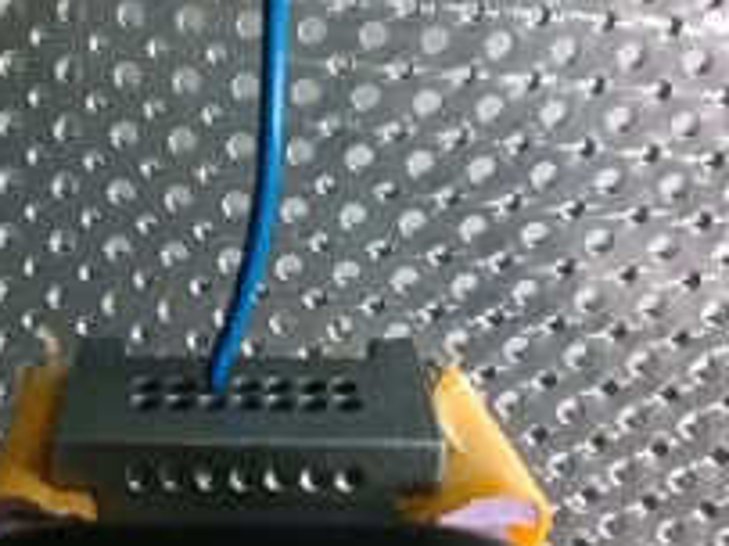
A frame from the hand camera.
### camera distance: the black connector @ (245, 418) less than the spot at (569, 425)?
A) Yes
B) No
A

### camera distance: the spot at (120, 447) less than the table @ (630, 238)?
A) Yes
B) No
A

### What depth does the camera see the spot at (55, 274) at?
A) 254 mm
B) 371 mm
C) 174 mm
B

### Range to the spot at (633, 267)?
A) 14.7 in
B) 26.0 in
A

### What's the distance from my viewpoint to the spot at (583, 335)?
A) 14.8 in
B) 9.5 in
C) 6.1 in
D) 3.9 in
A

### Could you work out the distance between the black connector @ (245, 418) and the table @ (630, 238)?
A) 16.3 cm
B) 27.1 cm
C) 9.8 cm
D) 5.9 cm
B

